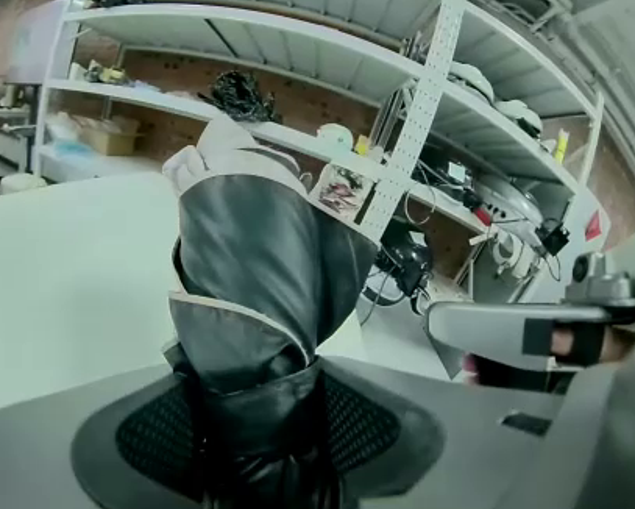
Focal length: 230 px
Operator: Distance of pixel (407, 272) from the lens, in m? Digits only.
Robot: 1.032
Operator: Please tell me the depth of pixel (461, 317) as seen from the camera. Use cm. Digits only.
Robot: 13.9
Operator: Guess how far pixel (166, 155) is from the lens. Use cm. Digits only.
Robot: 138.6
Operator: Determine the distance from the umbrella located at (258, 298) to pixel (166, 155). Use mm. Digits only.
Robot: 1835
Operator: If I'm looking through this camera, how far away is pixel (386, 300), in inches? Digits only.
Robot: 40.4
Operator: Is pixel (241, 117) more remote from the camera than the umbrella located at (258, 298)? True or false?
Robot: true
